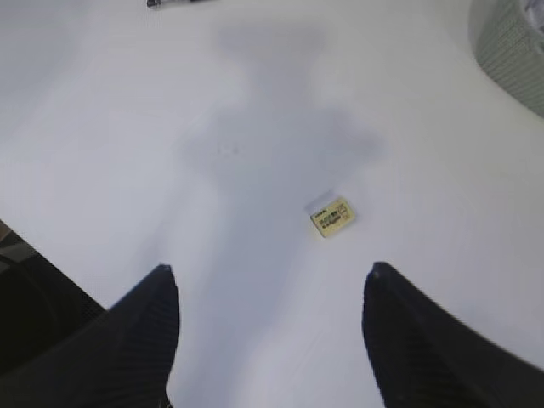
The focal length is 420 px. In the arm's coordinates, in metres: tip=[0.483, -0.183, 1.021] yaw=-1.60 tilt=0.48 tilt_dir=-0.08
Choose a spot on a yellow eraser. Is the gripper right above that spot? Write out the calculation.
Yellow eraser: pixel (337, 214)
Spot straight below the gripper: (256, 230)
Error right in the picture: about 0.068 m
Error up in the picture: about 0.013 m
Picture right, in the arm's axes = (cos(yaw), sin(yaw)) = (cos(-1.60), sin(-1.60)) = (-0.029, -1.000)
Picture up, in the arm's axes = (-sin(yaw), cos(yaw)) = (1.000, -0.029)
Move = error right * picture right + error up * picture up = 0.068 * (-0.029, -1.000) + 0.013 * (1.000, -0.029) = (0.011, -0.068) m
New position = tip + move = (0.483, -0.183) + (0.011, -0.068) = (0.494, -0.251) m
Distance to move = sqrt(0.011^2 + (-0.068)^2) = 0.069 m
Lined up (within 0.02 m)? 0.069 >= 0.02, so no
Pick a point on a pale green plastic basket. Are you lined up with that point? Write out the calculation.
Pale green plastic basket: pixel (511, 44)
Spot straight below the gripper: (256, 230)
Error right in the picture: about 0.201 m
Error up in the picture: about 0.148 m
Picture right, in the arm's axes = (cos(yaw), sin(yaw)) = (cos(-1.60), sin(-1.60)) = (-0.029, -1.000)
Picture up, in the arm's axes = (-sin(yaw), cos(yaw)) = (1.000, -0.029)
Move = error right * picture right + error up * picture up = 0.201 * (-0.029, -1.000) + 0.148 * (1.000, -0.029) = (0.142, -0.205) m
New position = tip + move = (0.483, -0.183) + (0.142, -0.205) = (0.625, -0.388) m
Distance to move = sqrt(0.142^2 + (-0.205)^2) = 0.249 m
Lined up (within 0.02 m)? 0.249 >= 0.02, so no
